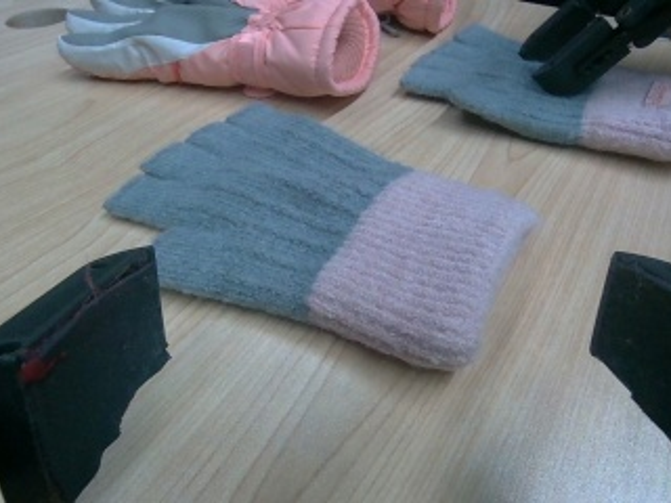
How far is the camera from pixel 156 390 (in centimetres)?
13.4

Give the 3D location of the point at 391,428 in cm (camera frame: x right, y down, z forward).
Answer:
(1.5, 4.9, 12.6)

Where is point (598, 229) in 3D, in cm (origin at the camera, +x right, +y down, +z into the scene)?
(10.7, -0.9, 18.4)

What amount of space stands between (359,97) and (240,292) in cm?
15.9

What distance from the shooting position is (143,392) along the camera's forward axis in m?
0.133

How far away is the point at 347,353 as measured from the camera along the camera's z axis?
0.143m

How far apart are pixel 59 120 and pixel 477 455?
26.3 centimetres

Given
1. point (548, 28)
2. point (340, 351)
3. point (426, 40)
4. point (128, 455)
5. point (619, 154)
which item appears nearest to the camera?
point (128, 455)

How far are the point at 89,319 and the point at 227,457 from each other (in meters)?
0.069

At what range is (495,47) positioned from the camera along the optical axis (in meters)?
0.287

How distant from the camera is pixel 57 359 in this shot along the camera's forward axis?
0.061 metres

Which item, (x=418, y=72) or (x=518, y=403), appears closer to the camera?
(x=518, y=403)

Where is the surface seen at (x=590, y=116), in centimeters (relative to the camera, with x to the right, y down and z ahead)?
(12.7, -6.7, 22.6)

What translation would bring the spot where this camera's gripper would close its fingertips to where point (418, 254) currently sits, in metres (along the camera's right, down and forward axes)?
(0.017, -0.007, 0.034)

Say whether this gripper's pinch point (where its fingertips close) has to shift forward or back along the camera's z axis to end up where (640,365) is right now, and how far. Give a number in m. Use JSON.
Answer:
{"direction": "back", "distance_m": 0.034}

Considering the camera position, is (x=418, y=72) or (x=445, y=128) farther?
(x=418, y=72)

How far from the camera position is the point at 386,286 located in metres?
0.141

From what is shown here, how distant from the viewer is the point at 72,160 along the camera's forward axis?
221mm

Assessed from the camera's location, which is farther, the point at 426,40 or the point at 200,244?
the point at 426,40

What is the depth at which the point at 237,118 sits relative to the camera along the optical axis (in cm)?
22.4

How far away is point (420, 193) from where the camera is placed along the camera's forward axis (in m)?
0.171

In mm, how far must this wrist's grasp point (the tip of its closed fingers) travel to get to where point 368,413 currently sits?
42

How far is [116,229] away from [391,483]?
5.59 inches

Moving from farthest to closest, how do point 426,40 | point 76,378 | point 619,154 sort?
point 426,40 → point 619,154 → point 76,378

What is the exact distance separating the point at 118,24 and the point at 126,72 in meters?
0.039

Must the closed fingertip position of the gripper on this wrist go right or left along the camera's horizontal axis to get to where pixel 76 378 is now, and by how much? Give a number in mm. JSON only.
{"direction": "left", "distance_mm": 47}

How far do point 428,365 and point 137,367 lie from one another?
8.0cm
